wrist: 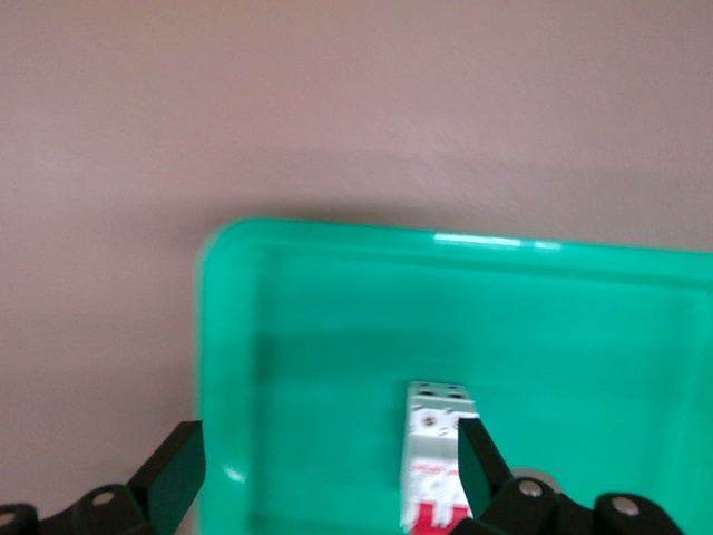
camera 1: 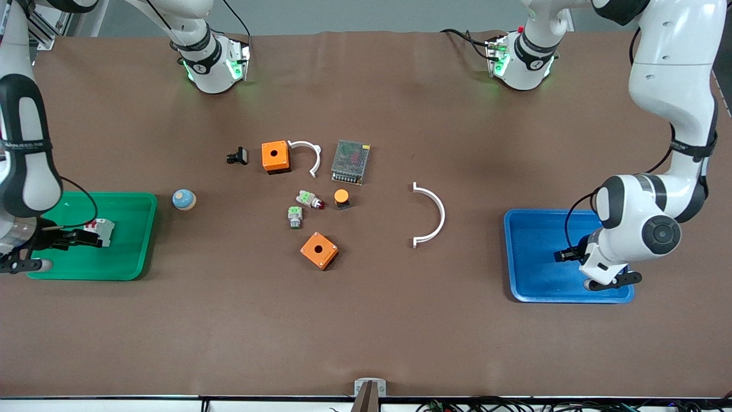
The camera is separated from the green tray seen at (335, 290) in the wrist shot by 11 inches.
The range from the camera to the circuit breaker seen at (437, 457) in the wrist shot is 9 inches.
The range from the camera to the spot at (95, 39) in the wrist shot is 10 inches.
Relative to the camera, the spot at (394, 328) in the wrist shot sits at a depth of 11 inches.
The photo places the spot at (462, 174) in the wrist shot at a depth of 10 inches.
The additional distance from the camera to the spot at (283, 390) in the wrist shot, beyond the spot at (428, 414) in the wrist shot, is 2 inches.
